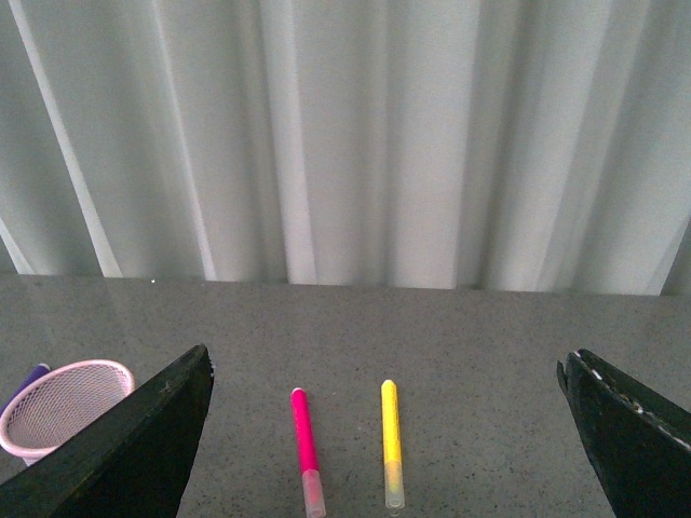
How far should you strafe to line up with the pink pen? left by 34 mm
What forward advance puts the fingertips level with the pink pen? ~143 mm
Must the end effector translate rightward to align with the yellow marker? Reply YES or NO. YES
